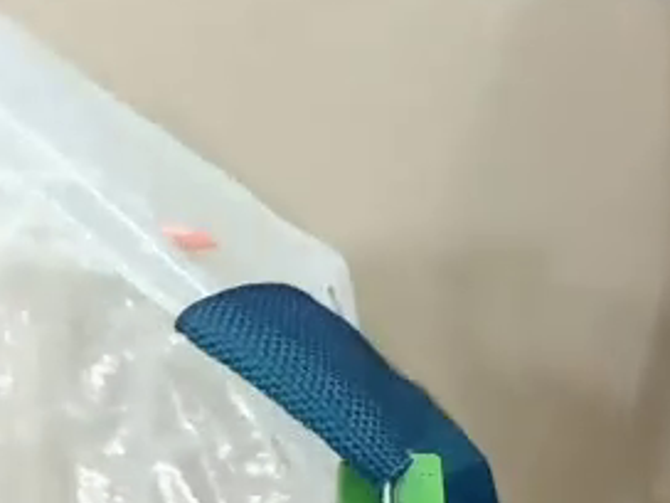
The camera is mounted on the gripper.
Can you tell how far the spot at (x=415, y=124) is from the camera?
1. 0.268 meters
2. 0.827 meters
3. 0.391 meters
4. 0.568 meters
3
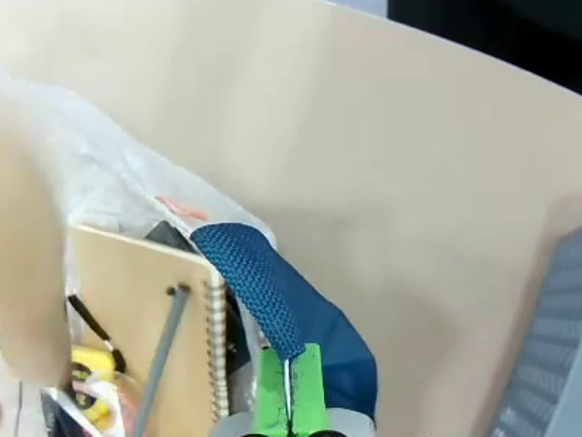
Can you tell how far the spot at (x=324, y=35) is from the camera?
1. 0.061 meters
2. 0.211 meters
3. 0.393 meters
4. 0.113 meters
3
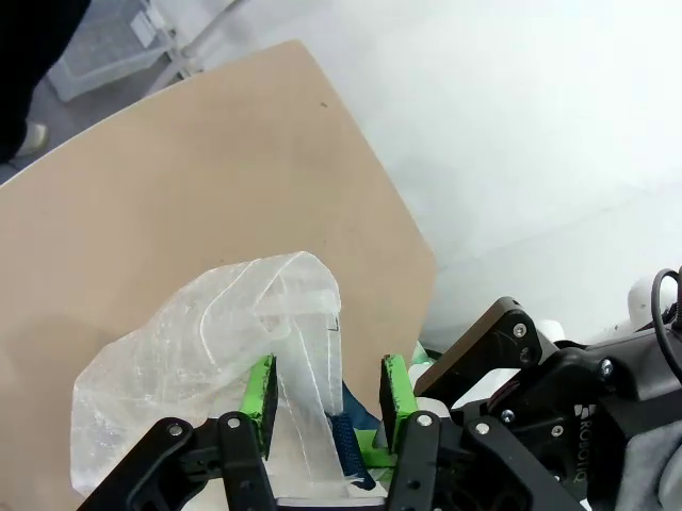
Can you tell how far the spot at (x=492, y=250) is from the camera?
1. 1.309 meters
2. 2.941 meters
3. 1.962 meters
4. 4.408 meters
1
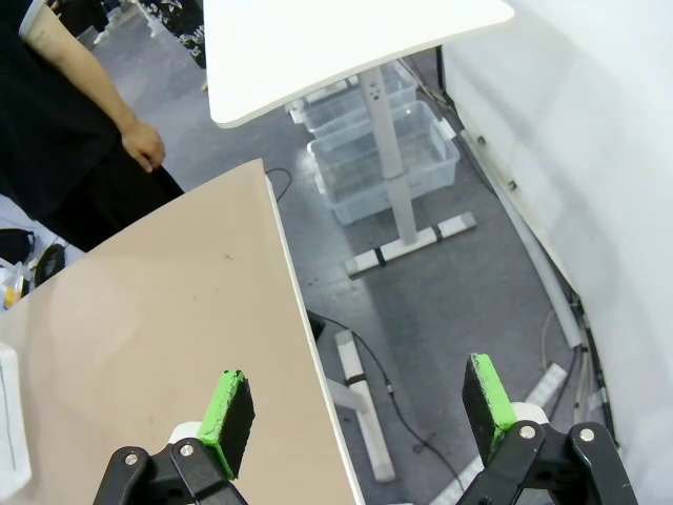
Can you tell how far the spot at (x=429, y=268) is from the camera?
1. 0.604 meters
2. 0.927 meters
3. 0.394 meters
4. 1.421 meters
4
